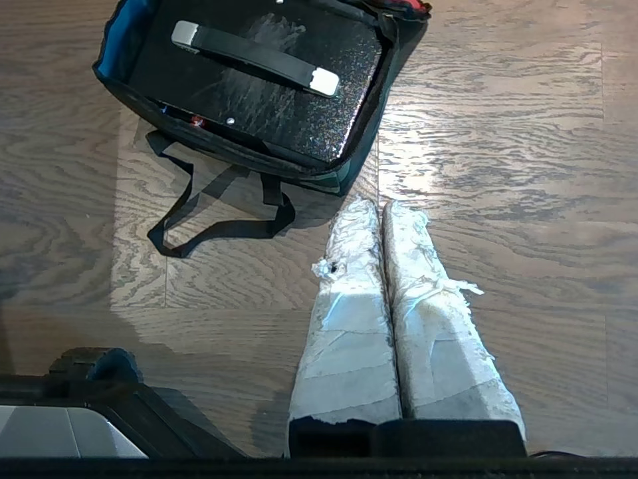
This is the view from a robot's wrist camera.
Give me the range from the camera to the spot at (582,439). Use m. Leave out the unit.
0.535
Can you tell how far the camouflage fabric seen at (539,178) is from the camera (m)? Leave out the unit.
Not visible.
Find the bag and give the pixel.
(288,167)
